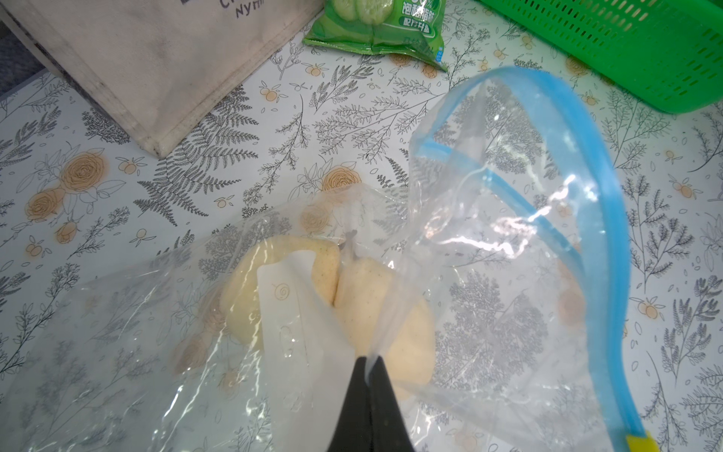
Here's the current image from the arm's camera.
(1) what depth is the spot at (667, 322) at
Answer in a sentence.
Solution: The range from the camera to the spot at (667, 322) is 9.0 inches.
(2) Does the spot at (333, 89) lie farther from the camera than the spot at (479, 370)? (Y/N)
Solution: Y.
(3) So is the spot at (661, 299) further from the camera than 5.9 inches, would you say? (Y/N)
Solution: Y.
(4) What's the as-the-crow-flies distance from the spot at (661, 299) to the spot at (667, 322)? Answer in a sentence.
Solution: The direct distance between the spot at (661, 299) and the spot at (667, 322) works out to 0.7 inches.
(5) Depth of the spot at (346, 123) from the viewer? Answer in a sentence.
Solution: Looking through the camera, the spot at (346, 123) is about 10.9 inches away.
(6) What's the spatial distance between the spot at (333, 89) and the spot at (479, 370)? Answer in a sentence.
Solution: Measured in 3D, the distance from the spot at (333, 89) to the spot at (479, 370) is 11.7 inches.
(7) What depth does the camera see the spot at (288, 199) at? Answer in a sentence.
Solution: From the lens, the spot at (288, 199) is about 9.8 inches away.
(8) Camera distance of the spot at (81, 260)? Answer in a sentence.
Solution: The spot at (81, 260) is at a depth of 8.8 inches.
